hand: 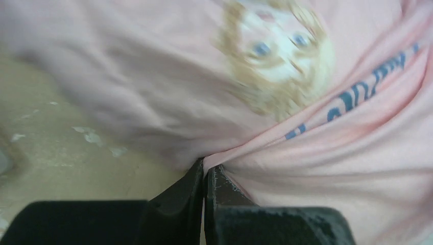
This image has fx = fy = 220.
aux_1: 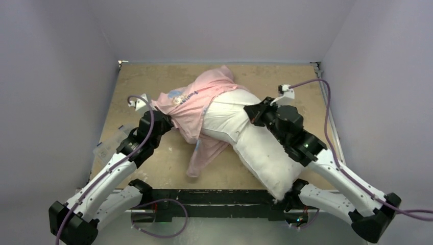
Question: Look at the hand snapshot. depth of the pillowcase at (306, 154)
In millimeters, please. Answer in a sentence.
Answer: The z-distance from the camera to the pillowcase at (306, 154) is 136 mm.

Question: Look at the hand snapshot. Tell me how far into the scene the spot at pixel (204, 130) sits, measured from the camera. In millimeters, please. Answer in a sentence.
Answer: The spot at pixel (204, 130) is at a depth of 139 mm.

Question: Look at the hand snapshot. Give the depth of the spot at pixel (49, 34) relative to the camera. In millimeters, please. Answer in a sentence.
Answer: The range from the camera to the spot at pixel (49, 34) is 134 mm.

